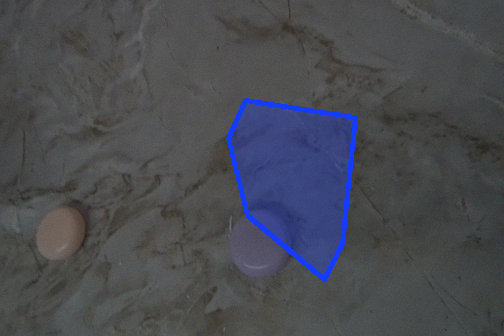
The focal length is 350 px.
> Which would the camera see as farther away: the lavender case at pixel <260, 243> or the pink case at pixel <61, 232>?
pink case
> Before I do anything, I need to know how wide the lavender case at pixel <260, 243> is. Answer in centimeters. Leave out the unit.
5
